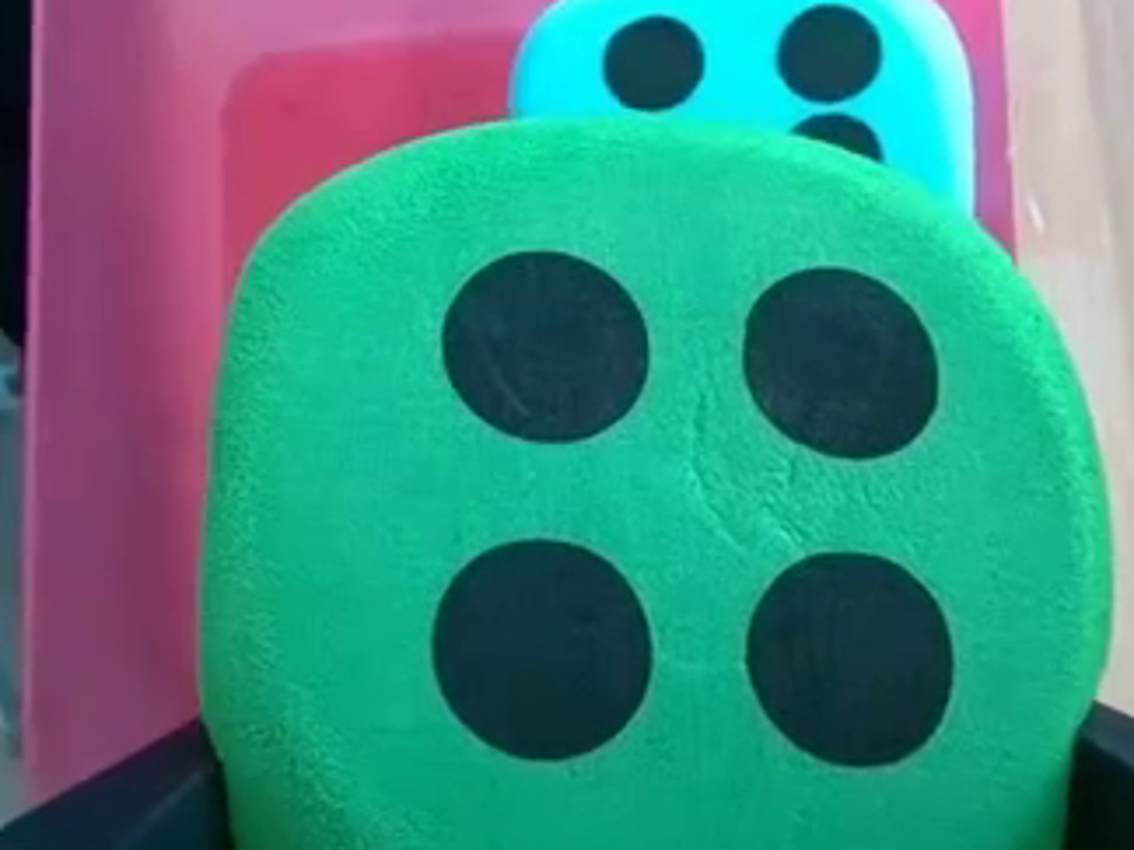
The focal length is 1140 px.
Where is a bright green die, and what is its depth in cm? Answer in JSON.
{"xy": [649, 571], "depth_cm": 8.9}
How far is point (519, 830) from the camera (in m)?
0.088
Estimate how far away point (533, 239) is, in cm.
9.1
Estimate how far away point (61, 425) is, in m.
0.222
